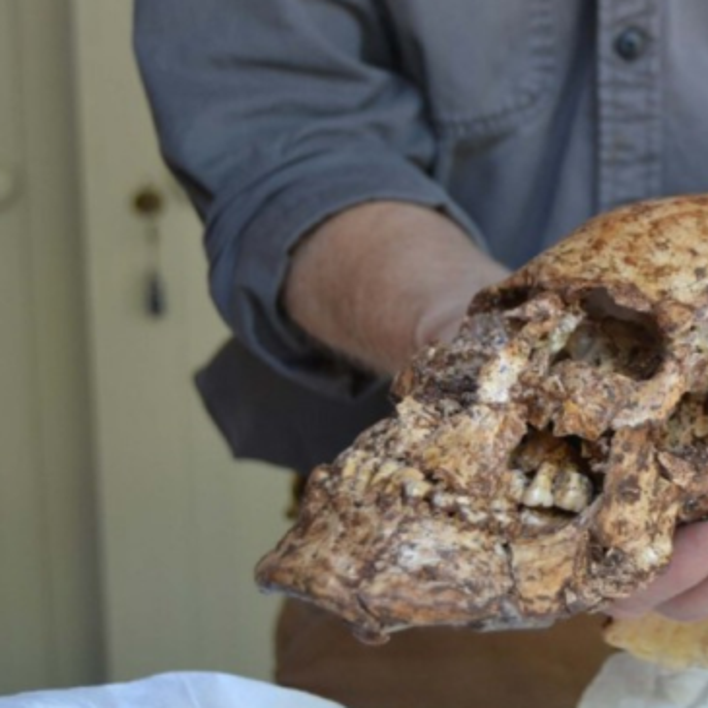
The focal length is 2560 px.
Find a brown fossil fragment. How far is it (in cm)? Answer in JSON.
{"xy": [654, 439], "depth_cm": 82.5}
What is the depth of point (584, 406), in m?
0.802
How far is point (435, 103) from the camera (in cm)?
104.8
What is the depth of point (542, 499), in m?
0.807
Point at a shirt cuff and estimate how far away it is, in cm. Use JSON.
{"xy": [272, 245], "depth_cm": 98.4}
